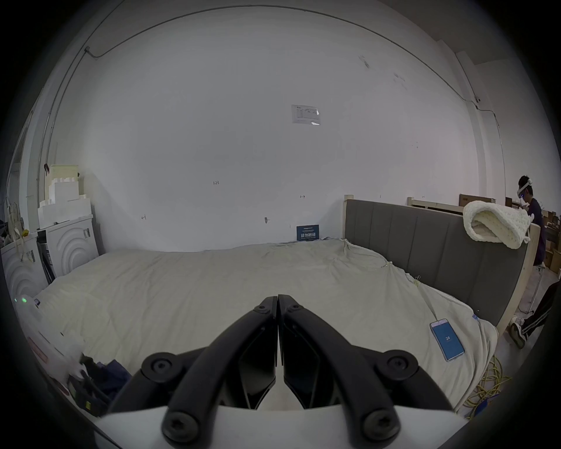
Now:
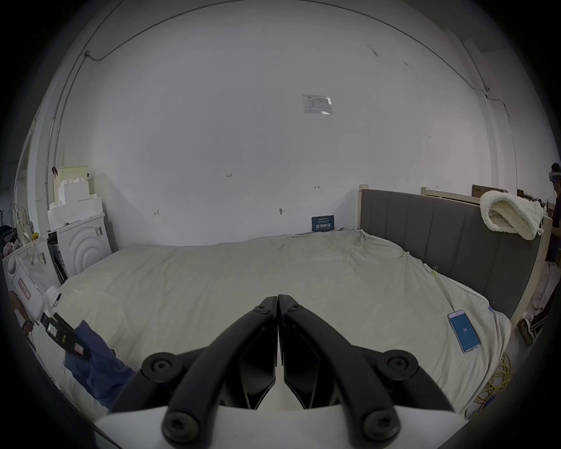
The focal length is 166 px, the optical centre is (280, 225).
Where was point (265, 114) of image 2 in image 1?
[254, 123]
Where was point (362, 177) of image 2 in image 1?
[347, 188]
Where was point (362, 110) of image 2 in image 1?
[350, 121]
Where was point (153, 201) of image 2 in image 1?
[141, 205]
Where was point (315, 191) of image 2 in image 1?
[300, 200]
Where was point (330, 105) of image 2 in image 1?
[318, 115]
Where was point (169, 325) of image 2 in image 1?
[152, 330]
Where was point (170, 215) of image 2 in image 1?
[156, 220]
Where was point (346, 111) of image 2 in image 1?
[334, 122]
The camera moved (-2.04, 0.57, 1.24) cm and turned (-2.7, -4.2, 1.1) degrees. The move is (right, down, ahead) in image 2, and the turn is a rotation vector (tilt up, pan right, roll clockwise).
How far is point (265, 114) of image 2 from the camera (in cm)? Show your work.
Match in image 1: (254, 123)
Lens distortion: too large to triangulate
Depth by eye ~ 99.6 cm
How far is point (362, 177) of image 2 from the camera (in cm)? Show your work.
Match in image 1: (347, 188)
Lens distortion: too large to triangulate
Depth by eye ~ 116.6 cm
